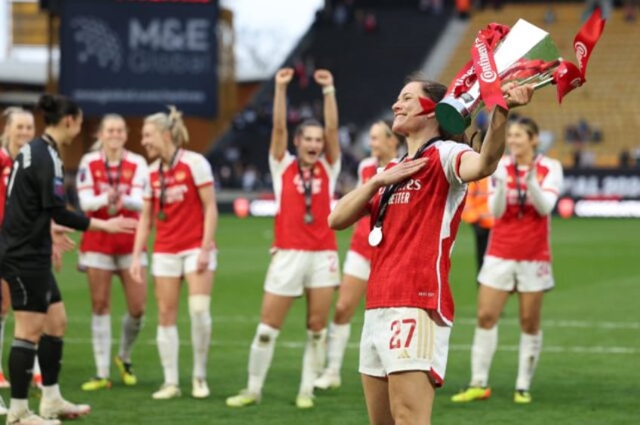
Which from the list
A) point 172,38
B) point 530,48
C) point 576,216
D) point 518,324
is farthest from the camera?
point 576,216

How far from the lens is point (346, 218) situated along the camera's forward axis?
39.4 feet

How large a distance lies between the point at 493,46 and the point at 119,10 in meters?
50.9

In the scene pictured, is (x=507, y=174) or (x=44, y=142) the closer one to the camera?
(x=44, y=142)

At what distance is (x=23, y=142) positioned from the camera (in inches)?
834

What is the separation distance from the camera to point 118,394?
68.6 ft

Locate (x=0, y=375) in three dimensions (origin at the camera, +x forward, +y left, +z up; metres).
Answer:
(21.69, 2.75, -1.41)

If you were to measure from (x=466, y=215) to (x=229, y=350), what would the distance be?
16.1ft

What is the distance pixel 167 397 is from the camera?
804 inches

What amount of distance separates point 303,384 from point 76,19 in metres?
42.3

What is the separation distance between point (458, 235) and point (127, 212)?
122 feet

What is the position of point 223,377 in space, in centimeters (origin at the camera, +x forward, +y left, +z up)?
(2263, 86, -149)

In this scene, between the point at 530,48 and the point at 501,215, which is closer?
the point at 530,48

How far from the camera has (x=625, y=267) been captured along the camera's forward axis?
4414cm

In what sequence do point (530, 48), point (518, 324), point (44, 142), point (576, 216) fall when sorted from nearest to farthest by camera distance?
point (530, 48), point (44, 142), point (518, 324), point (576, 216)

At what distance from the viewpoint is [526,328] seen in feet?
67.1

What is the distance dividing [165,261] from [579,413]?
12.0ft

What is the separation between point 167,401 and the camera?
66.3 feet

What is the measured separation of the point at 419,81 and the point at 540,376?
36.1ft

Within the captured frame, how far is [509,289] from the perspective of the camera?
20352 millimetres

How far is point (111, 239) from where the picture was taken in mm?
21842

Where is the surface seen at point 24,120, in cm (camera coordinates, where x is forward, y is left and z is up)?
(2099, 246, 77)

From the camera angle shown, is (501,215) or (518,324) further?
(518,324)
